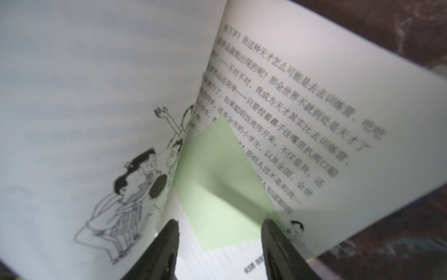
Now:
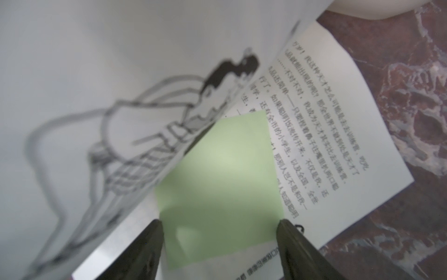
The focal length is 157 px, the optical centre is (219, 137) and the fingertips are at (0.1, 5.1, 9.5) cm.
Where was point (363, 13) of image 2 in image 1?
out of view
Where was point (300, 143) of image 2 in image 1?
[267, 132]
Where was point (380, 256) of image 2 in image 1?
out of view
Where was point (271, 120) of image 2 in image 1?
[231, 121]
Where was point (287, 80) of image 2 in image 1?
[233, 76]
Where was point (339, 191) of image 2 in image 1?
[342, 176]
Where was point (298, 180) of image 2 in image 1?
[280, 172]
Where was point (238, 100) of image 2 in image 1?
[202, 115]
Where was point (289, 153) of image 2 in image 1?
[259, 146]
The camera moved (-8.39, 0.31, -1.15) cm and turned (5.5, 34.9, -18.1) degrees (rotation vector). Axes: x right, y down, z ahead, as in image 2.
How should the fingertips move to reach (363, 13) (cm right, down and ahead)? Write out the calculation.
Match in image 1: out of view, so can't triangulate
Estimated depth ≈ 10.7 cm
Right of the camera ≈ 9.9 cm
Down from the camera ≈ -7.9 cm
Offset = (right, down, depth) − fingertips = (9.9, -7.9, 10.7) − (0.1, 5.1, 9.5) = (9.8, -13.0, 1.2) cm
Between the fingers? no
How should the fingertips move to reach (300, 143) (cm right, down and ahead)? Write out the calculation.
Match in image 1: (267, 132)
Lens distortion: small
With the camera's turn undone = (267, 132) rotated by (-5.5, -34.9, 18.1) degrees = (167, 147)
Parallax in x = 167 − 300 = -133 px
Pixels from centre = 167 − 219 = -52 px
Depth = (focal length × move right − pixels from centre × move ahead) ÷ parallax = (157 × (-8.39) − (-52) × (-1.15)) ÷ (-133) = (-1317.23 − 59.8) ÷ (-133) = -1377.03 ÷ (-133) = 10.4 cm
Right of the camera = (x − centre x) × depth ÷ focal length = (300 − 219) × 10.4 ÷ 157 = 5.4 cm
Down from the camera = (y − centre y) × depth ÷ focal length = (143 − 137) × 10.4 ÷ 157 = 0.4 cm
Offset = (right, down, depth) − fingertips = (5.4, 0.4, 10.4) − (0.1, 5.1, 9.5) = (5.3, -4.7, 0.9) cm
Between the fingers? no
